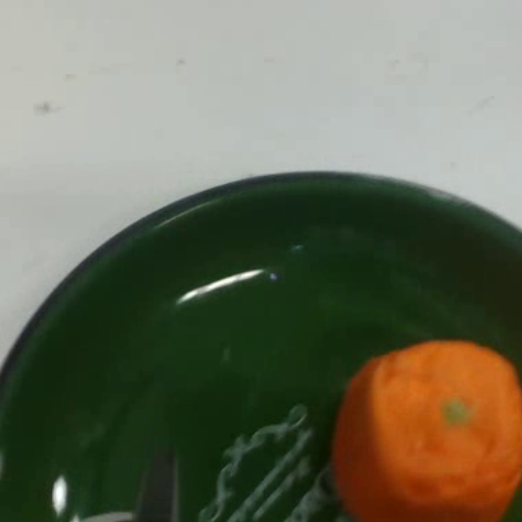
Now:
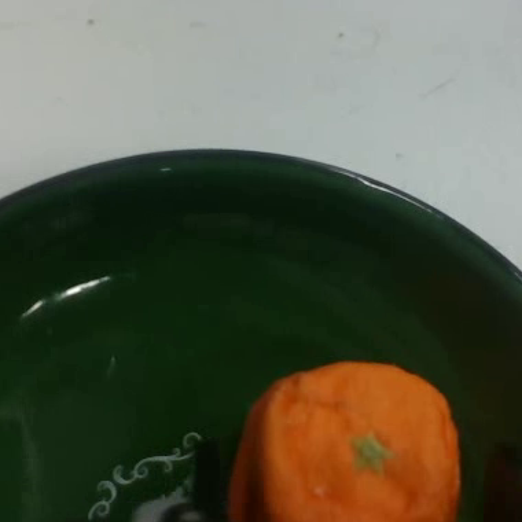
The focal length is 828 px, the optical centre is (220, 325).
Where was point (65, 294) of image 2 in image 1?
[186, 297]
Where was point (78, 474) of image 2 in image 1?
[208, 443]
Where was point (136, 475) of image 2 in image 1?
[255, 443]
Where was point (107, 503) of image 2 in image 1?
[233, 466]
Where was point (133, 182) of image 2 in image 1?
[240, 202]
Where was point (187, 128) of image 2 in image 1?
[271, 151]
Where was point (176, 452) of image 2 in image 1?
[286, 422]
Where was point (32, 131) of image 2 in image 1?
[140, 160]
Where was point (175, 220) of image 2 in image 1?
[273, 232]
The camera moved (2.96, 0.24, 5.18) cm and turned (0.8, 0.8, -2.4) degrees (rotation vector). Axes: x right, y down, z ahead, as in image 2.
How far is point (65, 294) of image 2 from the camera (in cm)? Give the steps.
Same point in image 1: (186, 297)
Lens distortion: small
Corrected for the turn = (186, 297) rotated by (-0.8, -0.8, 2.4) degrees = (175, 307)
Shift in x = 175 - 65 = 110 px
Pixels from centre = 175 - 220 = -45 px
Depth = (focal length · move right - pixels from centre · move ahead) / shift = (828 · 2.96 - (-45) · 5.18) / 110 = (2450.88 - (-233.1)) / 110 = 2683.98 / 110 = 24.4 cm
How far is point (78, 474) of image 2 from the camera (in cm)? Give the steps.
Same point in image 1: (208, 443)
Lens distortion: small
Corrected for the turn = (208, 443) rotated by (-0.8, -0.8, 2.4) degrees = (191, 454)
Shift in x = 191 - 78 = 113 px
Pixels from centre = 191 - 220 = -29 px
Depth = (focal length · move right - pixels from centre · move ahead) / shift = (828 · 2.96 - (-29) · 5.18) / 113 = (2450.88 - (-150.22)) / 113 = 2601.1 / 113 = 23.0 cm
